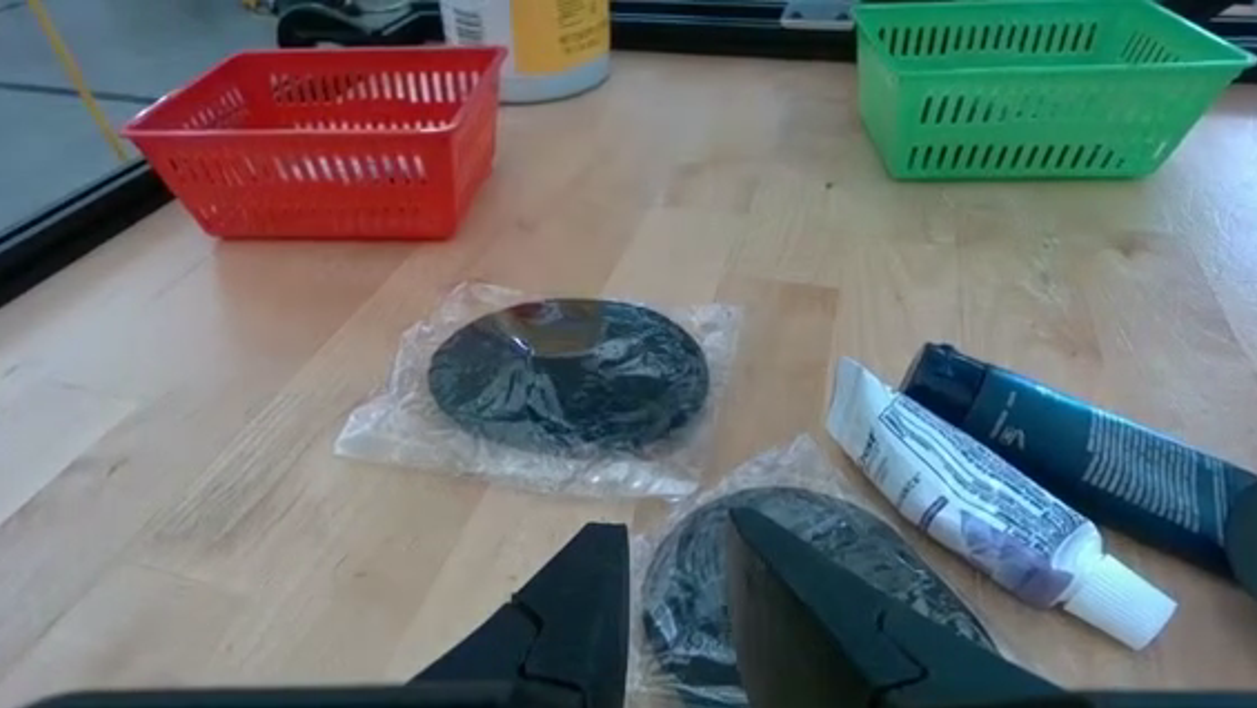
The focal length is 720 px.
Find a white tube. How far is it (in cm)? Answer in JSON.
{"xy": [991, 515], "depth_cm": 18.3}
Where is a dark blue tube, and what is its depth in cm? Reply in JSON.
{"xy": [1149, 488], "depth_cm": 19.2}
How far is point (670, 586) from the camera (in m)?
0.192
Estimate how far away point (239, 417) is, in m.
0.254
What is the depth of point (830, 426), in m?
0.230
